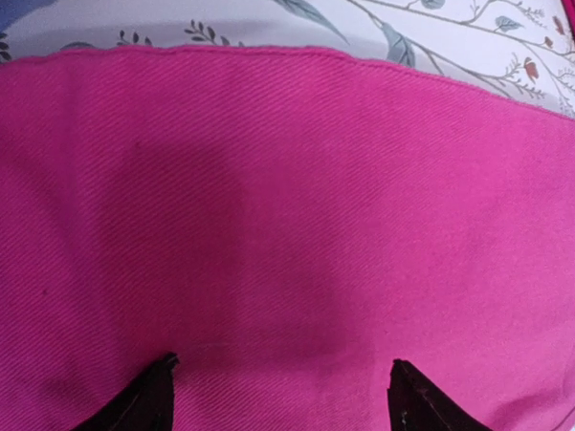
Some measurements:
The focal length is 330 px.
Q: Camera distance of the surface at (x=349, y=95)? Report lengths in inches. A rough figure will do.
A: 4 inches.
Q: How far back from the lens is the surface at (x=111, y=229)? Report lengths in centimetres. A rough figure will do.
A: 8 centimetres.
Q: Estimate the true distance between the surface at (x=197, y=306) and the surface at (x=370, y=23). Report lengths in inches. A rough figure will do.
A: 5 inches.
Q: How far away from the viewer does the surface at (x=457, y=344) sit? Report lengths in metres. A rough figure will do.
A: 0.12 metres.
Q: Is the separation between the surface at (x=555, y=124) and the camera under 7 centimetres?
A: No.
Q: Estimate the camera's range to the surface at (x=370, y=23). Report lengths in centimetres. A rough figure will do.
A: 11 centimetres.
